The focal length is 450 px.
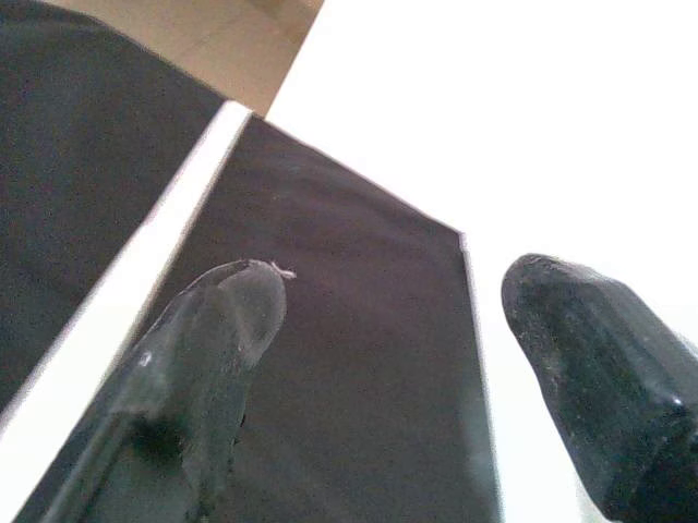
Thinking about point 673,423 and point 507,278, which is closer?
point 673,423

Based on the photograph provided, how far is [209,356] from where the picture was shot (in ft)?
0.216

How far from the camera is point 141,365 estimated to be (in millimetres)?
60

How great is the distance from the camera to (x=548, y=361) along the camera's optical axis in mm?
81

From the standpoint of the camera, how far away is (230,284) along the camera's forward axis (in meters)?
0.079

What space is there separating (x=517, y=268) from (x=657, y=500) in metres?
0.048

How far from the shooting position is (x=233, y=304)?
76mm

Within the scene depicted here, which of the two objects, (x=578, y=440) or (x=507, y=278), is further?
(x=507, y=278)

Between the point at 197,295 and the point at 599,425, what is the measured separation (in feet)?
0.217

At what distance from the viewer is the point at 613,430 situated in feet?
0.211

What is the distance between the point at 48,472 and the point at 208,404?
20mm

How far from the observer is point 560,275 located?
3.19 inches

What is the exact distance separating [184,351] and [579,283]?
0.065 metres

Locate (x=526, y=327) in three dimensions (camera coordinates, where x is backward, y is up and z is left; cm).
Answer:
(-8.9, -1.4, -3.5)

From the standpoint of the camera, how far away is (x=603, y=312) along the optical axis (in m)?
0.069

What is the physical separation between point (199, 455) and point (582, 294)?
0.066m

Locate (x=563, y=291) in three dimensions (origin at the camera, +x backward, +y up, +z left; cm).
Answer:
(-7.7, -0.6, -3.7)

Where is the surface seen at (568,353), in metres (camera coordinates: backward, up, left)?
(-0.074, -0.016, -0.036)

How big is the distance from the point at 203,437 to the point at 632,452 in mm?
61

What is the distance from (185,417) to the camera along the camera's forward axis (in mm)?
60
